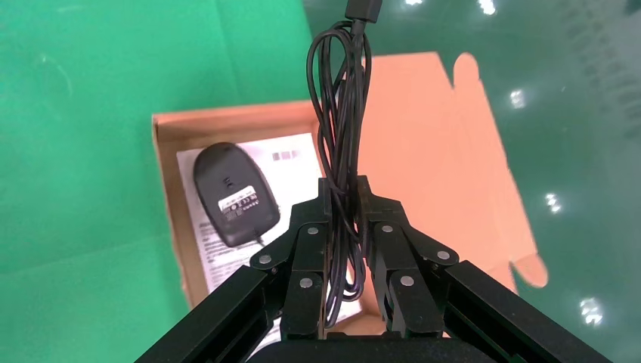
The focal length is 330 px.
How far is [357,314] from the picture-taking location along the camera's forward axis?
1.163 ft

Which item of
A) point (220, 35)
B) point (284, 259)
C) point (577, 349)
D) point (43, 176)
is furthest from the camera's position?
point (220, 35)

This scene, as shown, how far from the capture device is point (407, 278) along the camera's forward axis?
91mm

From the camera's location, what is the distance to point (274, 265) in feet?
0.32

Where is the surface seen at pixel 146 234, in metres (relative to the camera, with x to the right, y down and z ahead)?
(-0.158, 0.045, 0.294)

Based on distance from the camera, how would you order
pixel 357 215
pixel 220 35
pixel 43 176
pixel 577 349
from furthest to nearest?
pixel 220 35
pixel 43 176
pixel 357 215
pixel 577 349

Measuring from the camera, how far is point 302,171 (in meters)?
0.38

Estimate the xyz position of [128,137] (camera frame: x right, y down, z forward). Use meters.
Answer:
(-0.182, -0.045, 0.308)

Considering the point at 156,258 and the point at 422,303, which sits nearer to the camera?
the point at 422,303

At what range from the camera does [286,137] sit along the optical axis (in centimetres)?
37.6

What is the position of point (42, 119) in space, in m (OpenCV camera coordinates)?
(-0.241, -0.057, 0.281)

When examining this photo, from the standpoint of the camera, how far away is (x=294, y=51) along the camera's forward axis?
0.41 m

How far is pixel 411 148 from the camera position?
0.40 m

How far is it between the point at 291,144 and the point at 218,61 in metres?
0.12

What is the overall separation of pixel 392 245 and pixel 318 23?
0.42 meters

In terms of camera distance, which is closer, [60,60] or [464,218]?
[60,60]

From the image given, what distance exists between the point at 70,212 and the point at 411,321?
30.4 centimetres

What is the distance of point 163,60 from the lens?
1.119ft

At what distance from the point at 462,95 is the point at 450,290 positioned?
17.19 inches

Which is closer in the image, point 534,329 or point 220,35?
point 534,329

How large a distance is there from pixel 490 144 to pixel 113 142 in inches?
18.19

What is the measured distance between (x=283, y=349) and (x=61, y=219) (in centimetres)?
29.1

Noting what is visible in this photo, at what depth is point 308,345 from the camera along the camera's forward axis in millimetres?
67
